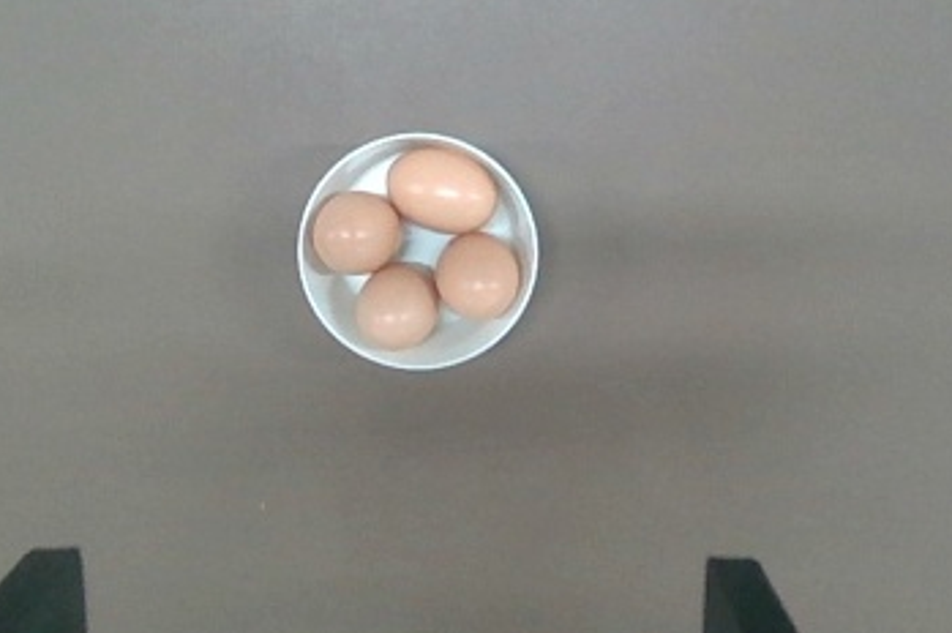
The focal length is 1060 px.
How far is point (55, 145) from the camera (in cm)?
56.8
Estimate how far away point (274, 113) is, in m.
0.563
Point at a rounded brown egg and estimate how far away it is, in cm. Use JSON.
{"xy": [476, 268], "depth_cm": 52.5}
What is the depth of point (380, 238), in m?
0.525
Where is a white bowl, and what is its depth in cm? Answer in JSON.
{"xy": [456, 342], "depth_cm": 53.8}
